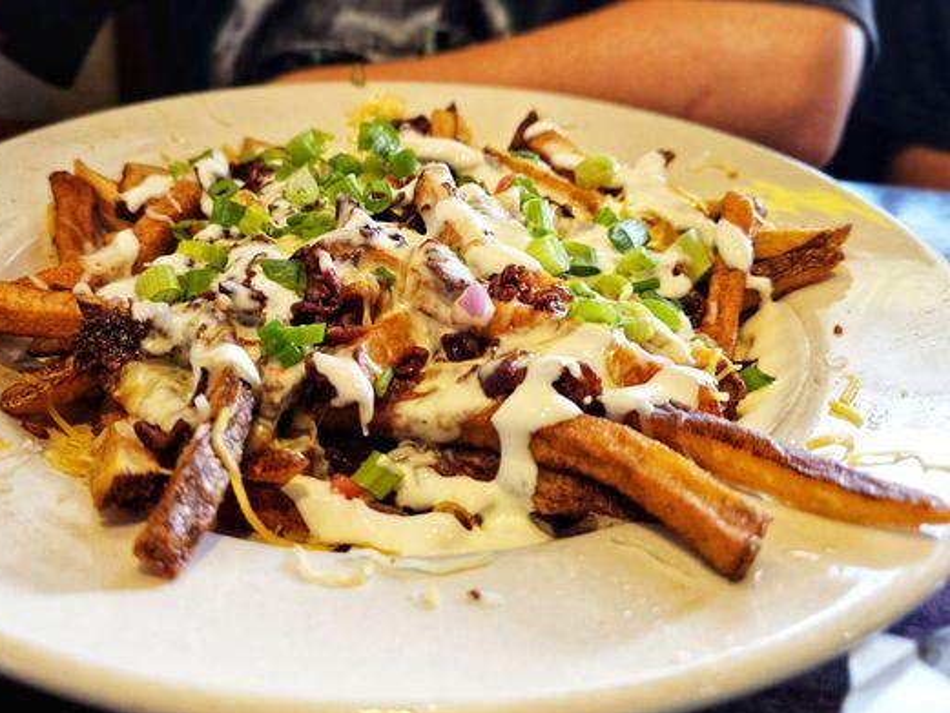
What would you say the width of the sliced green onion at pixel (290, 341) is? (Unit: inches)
0.4
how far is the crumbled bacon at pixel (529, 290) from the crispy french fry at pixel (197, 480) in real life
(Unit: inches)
4.8
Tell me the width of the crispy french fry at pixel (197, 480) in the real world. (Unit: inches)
0.5
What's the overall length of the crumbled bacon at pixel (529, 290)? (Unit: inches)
1.0
